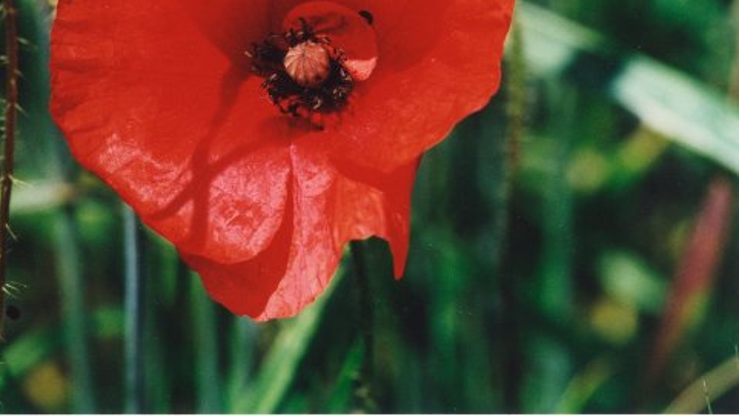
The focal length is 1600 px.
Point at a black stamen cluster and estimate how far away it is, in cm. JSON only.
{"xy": [291, 88], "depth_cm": 26.3}
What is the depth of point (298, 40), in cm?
26.8
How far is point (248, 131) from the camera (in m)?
0.255
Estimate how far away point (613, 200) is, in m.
0.375
